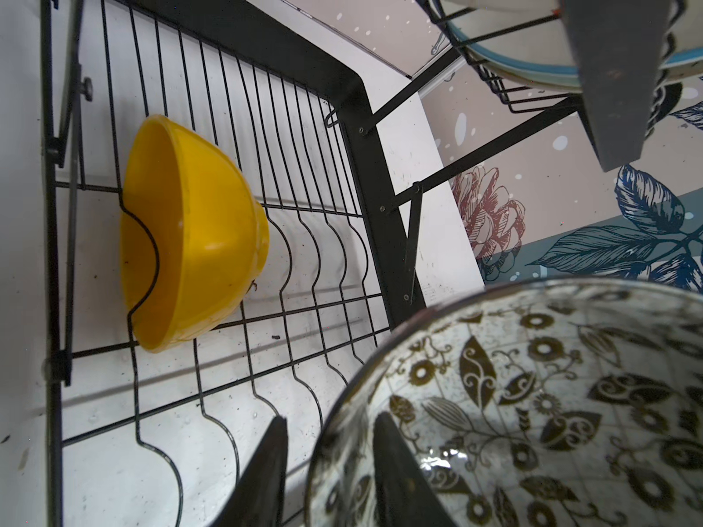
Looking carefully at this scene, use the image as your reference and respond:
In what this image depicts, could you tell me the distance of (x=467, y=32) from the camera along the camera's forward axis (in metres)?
0.150

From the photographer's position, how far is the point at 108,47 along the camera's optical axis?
0.207 metres

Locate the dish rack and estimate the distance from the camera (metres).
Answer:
(372, 182), 0.347 metres

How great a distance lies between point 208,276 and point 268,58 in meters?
0.265

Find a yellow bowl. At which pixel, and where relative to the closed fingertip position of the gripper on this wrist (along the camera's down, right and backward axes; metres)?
(193, 233), offset (-0.060, -0.055, -0.018)

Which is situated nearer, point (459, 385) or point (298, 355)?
point (459, 385)

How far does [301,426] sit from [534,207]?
0.603 meters

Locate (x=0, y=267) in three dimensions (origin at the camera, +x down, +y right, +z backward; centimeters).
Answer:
(0.2, -18.8, -14.5)

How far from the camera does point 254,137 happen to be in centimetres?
28.6

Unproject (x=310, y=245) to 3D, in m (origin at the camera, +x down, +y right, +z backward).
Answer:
(-0.018, -0.045, -0.310)

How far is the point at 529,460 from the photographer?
0.117 meters

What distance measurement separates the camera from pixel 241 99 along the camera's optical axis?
282mm

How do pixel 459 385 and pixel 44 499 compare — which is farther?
pixel 44 499

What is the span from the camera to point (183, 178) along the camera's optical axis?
11.2 centimetres

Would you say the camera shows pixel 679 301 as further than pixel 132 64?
No

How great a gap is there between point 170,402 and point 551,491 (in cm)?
19.5

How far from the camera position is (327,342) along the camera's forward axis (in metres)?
0.292

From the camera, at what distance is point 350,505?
3.65 inches

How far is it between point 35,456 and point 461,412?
0.203 m
